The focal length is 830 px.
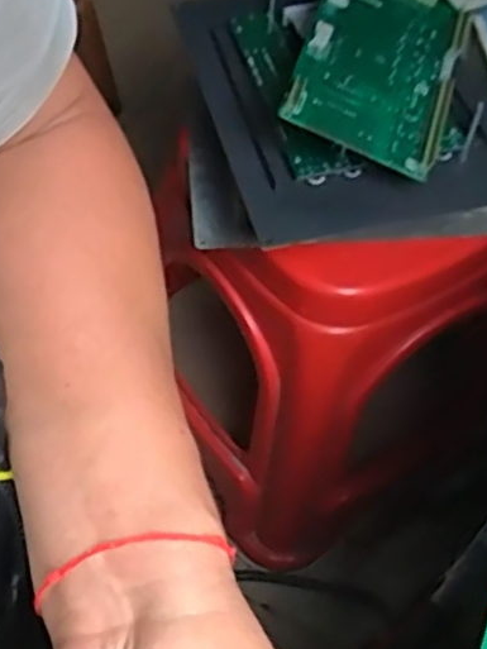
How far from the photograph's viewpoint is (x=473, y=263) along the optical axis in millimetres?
710

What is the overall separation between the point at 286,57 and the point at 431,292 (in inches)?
9.23

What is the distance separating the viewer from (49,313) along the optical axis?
290mm

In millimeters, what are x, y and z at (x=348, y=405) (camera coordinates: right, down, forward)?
(97, 79, 814)

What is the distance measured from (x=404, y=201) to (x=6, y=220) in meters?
0.431

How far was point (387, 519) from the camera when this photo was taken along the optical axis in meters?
1.141

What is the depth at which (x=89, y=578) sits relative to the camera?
252 millimetres

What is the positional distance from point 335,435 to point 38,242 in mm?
589

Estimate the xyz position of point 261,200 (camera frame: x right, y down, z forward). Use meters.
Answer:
(0.011, -0.093, 0.642)

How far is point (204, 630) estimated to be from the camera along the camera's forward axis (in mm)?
237

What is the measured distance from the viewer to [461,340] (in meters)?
0.972

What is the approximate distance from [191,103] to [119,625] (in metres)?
0.565

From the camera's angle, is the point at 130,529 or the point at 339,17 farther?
the point at 339,17

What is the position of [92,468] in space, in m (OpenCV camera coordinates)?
(-0.051, 0.048, 0.270)

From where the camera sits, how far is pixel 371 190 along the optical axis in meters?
0.674

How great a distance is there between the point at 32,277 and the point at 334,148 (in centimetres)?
38.5

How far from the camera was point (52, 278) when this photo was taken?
0.959 feet

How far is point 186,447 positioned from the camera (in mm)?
284

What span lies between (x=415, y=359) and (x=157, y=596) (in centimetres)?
83.1
